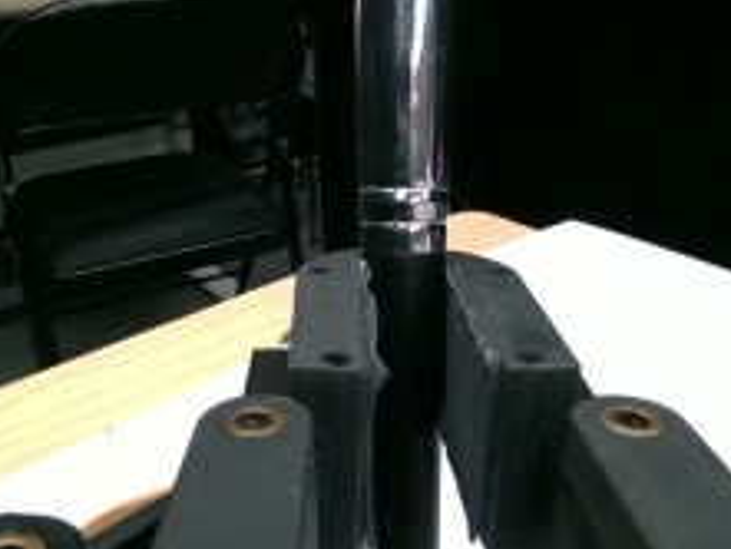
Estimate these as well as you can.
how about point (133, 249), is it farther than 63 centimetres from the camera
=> Yes
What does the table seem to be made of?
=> The table seems to be made of light-coloured wood.
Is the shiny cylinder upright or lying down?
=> The shiny cylinder is upright.
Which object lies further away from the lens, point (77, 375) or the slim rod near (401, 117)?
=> point (77, 375)
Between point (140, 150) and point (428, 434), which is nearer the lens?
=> point (428, 434)
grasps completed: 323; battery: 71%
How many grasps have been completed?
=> 323 grasps have been completed.
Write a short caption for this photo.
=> A black robot gripper around a shiny cylinder, with a dark chair in the background.
